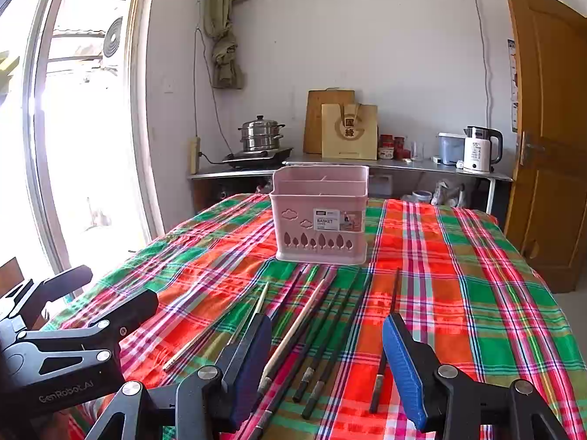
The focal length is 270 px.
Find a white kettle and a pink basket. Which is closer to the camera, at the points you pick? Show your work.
White kettle: pixel (478, 137), depth ≈ 107.6 cm
Pink basket: pixel (318, 202), depth ≈ 38.6 cm
Compare the depths: 38.6 < 107.6
Answer: pink basket
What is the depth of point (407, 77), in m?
1.387
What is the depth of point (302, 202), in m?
0.390
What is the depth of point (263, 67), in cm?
154.1
